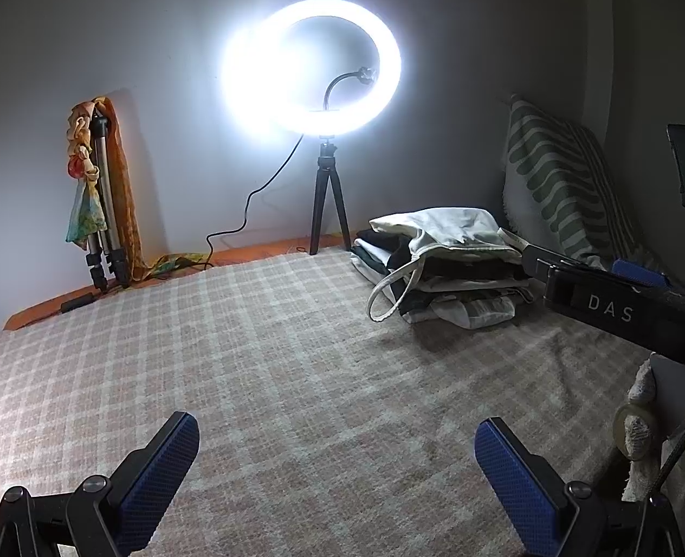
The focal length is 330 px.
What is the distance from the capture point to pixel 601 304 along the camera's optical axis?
11.7 centimetres

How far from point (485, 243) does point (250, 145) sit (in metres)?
0.439

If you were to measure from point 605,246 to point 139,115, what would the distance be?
47.21 inches

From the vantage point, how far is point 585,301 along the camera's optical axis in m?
0.121

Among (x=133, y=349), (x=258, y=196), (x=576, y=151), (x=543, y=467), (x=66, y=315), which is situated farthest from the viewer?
(x=576, y=151)

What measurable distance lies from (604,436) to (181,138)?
2.521 feet

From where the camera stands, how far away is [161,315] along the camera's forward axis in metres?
0.433

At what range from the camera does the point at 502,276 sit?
472 millimetres

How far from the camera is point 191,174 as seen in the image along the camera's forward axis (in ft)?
1.765

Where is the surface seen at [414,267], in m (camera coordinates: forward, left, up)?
(0.406, -0.089, 0.014)

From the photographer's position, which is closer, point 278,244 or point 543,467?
point 543,467

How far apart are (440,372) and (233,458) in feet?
0.809

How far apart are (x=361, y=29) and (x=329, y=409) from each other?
0.600 m

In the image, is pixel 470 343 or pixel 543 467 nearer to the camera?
pixel 543 467

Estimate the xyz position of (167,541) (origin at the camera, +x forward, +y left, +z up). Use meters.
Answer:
(0.174, 0.139, -0.202)

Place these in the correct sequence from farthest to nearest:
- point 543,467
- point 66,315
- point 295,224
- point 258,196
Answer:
point 295,224
point 258,196
point 66,315
point 543,467

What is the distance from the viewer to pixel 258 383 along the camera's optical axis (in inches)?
13.38

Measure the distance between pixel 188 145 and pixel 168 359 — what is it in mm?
373

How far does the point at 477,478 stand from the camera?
0.248 meters

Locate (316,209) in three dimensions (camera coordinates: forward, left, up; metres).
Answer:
(0.606, 0.048, 0.128)

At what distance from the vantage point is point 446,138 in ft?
2.479

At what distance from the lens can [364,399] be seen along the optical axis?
13.01 inches

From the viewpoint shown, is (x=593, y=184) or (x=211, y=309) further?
(x=593, y=184)
